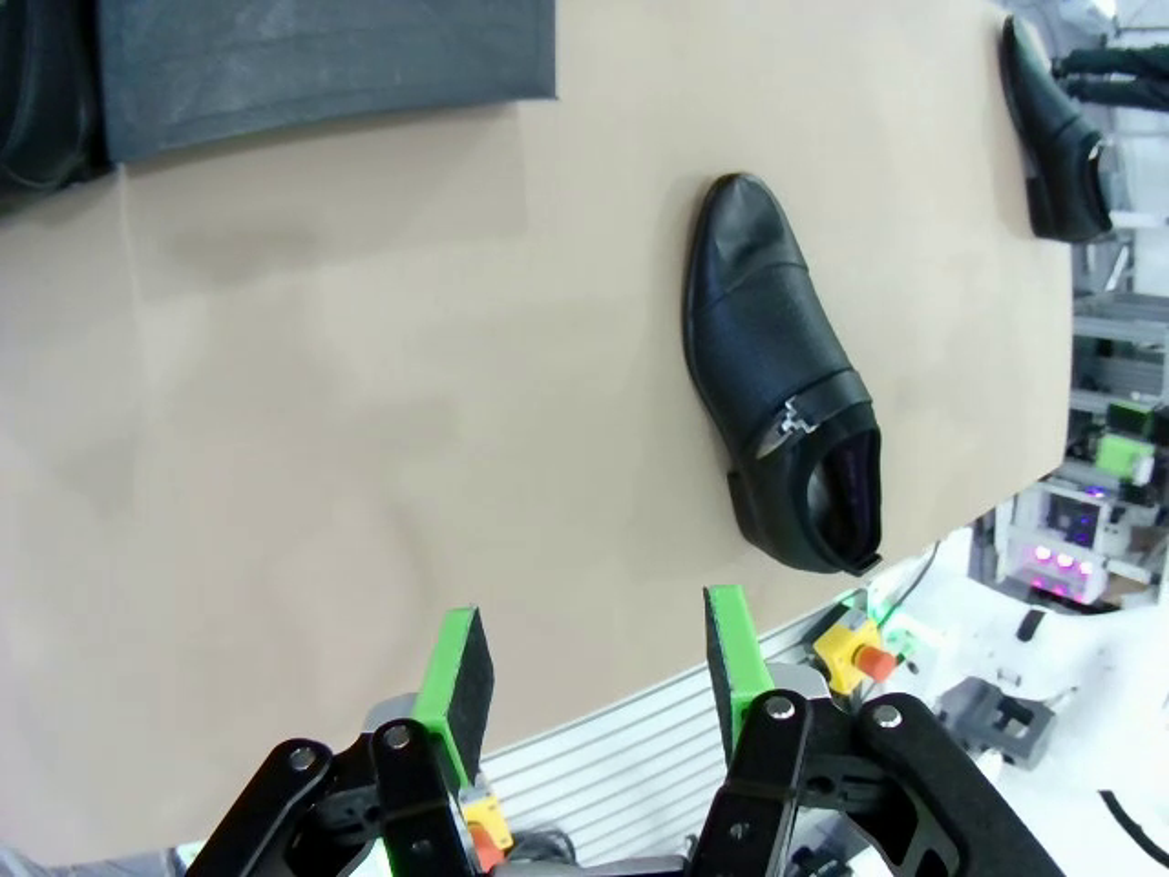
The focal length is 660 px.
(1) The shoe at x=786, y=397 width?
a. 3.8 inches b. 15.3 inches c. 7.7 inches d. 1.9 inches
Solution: a. 3.8 inches
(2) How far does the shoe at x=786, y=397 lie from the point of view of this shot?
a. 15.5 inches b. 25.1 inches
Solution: a. 15.5 inches
